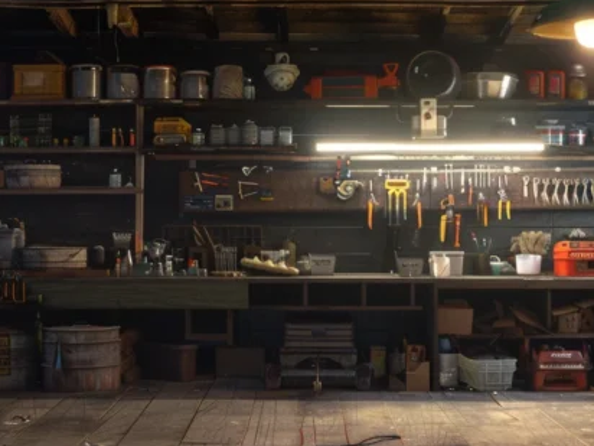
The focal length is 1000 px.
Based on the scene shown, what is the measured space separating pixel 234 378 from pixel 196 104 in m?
2.21

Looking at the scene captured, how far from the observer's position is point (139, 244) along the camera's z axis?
316 inches

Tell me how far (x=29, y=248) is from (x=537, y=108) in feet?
14.0

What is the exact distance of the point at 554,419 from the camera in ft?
20.6

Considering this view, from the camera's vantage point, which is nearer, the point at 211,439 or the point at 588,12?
the point at 588,12

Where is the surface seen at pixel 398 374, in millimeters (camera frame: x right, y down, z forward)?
(780, 1164, 7729)

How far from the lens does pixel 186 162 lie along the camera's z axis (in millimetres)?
8408

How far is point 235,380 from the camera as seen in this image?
7917 millimetres

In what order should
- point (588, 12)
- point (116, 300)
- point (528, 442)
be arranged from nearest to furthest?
point (588, 12) → point (528, 442) → point (116, 300)

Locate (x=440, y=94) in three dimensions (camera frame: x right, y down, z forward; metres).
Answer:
(1.13, -1.02, 7.98)

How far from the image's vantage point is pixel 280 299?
805 cm

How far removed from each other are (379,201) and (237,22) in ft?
6.09

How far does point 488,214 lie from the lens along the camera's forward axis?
831cm

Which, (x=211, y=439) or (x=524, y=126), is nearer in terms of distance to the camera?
(x=211, y=439)

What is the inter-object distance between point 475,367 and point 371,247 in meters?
1.52

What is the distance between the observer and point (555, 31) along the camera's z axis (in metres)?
4.61

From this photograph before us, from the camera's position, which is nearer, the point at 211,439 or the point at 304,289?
the point at 211,439

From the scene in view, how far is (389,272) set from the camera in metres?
8.37

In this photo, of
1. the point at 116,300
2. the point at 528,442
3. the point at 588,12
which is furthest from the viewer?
the point at 116,300

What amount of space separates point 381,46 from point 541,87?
53.2 inches

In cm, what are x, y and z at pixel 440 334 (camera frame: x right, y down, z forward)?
(108, 84, 757)

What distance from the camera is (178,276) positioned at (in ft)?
25.3

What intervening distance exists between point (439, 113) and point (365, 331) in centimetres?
191
